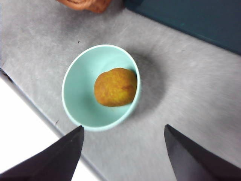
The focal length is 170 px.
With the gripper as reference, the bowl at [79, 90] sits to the left.
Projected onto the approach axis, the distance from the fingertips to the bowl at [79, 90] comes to 5.8 in.
